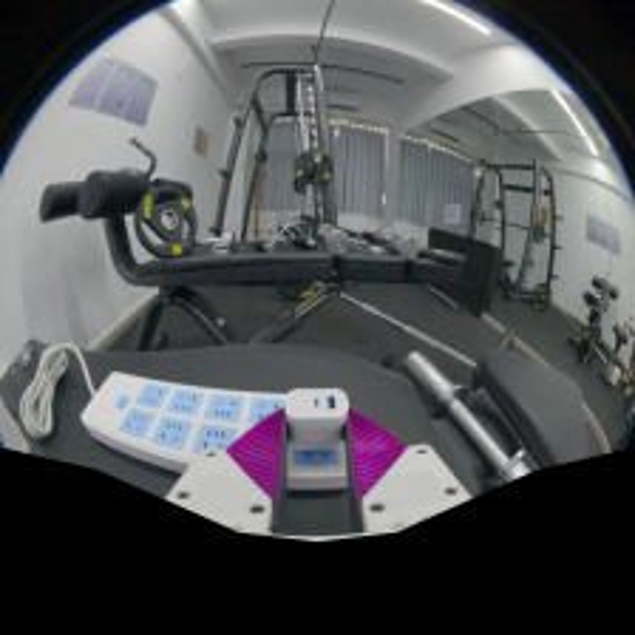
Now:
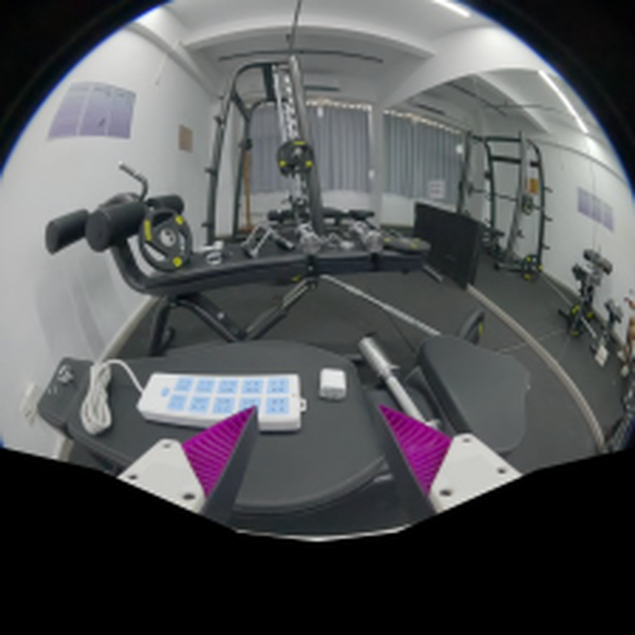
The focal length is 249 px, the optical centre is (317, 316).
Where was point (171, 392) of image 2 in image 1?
[131, 405]
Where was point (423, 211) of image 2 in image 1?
[437, 236]
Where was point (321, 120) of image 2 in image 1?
[338, 140]
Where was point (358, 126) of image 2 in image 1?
[374, 149]
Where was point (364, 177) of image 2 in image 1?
[376, 201]
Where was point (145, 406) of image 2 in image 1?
[91, 419]
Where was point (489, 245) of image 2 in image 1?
[498, 276]
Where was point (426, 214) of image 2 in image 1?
[440, 239]
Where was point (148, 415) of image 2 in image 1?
[94, 432]
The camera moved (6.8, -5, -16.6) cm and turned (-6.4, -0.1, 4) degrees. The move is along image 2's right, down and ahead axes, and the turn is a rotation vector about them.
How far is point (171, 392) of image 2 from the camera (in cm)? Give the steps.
Same point in image 1: (131, 405)
Lens distortion: too large to triangulate
Depth ≈ 37.3 cm
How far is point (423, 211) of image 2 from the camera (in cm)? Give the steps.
Same point in image 1: (437, 236)
Lens distortion: too large to triangulate
Depth ≈ 266.5 cm
